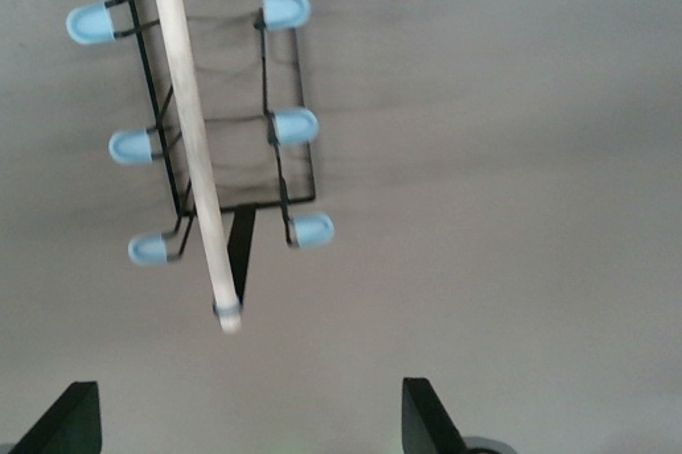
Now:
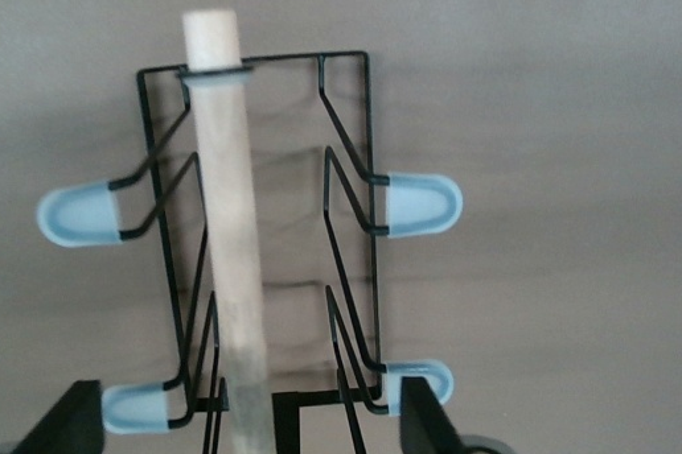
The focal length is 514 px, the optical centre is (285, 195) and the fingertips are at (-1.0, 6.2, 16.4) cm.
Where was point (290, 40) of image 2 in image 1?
out of view
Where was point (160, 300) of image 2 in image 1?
[152, 136]
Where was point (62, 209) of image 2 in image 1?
[79, 19]
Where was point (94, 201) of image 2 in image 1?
[97, 15]
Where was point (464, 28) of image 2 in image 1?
out of view
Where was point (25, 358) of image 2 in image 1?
[62, 192]
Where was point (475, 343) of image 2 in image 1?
[382, 159]
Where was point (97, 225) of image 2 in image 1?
[100, 30]
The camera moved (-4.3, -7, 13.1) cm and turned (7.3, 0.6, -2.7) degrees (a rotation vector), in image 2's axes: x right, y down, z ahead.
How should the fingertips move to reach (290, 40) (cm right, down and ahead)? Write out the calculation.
Match in image 1: out of view, so can't triangulate
Depth ≈ 29.1 cm
Right of the camera = (x - centre x) × depth / focal length = (290 - 285) × 29.1 / 514 = 0.3 cm
Down from the camera = (y - centre y) × depth / focal length = (40 - 195) × 29.1 / 514 = -8.8 cm
From the fingertips = (right, down, depth) - fingertips = (0.3, -8.8, 29.1) - (-1.0, 6.2, 16.4) = (1.3, -15.0, 12.7) cm
Would the fingertips close on that exact spot? no
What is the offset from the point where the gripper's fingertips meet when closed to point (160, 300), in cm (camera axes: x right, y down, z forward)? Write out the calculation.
Match in image 1: (152, 136)
Lens distortion: small
With the camera's turn undone = (152, 136) rotated by (-7.3, -0.6, 2.7) degrees = (149, 195)
Disparity in y = 195 - 300 = -105 px
Pixels from centre = 195 - 195 = 0 px
Depth = (focal length × move down - pixels from centre × move ahead) / disparity = (514 × (-7) - 0 × 13.1) / (-105) = (-3598 - 0) / (-105) = -3598 / (-105) = 34.3 cm
Right of the camera = (x - centre x) × depth / focal length = (160 - 285) × 34.3 / 514 = -8.3 cm
Down from the camera = (y - centre y) × depth / focal length = (300 - 195) × 34.3 / 514 = 7.0 cm
From the fingertips = (right, down, depth) - fingertips = (-8.3, 7.0, 34.3) - (-1.0, 6.2, 16.4) = (-7.3, 0.8, 17.9) cm
Would the fingertips close on that exact spot? no
